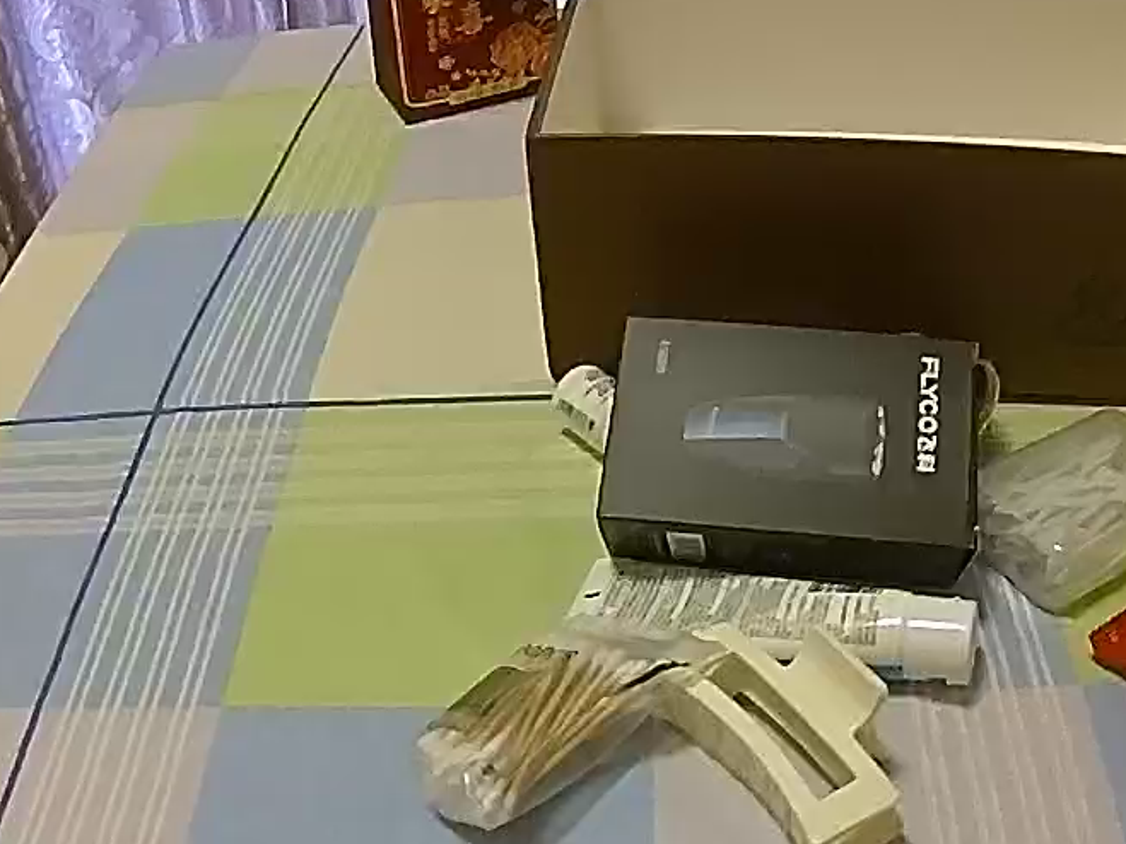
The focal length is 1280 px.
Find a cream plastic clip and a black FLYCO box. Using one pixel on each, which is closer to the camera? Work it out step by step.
Cream plastic clip: pixel (788, 726), depth: about 38.6 cm
Black FLYCO box: pixel (759, 450), depth: about 43.4 cm
Comparison: 38.6 < 43.4
Closer: cream plastic clip
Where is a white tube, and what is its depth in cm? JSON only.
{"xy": [911, 634], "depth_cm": 40.3}
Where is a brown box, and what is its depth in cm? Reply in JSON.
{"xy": [1053, 164], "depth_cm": 44.5}
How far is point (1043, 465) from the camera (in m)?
0.456
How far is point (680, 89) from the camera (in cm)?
69.1
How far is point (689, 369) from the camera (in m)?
0.448
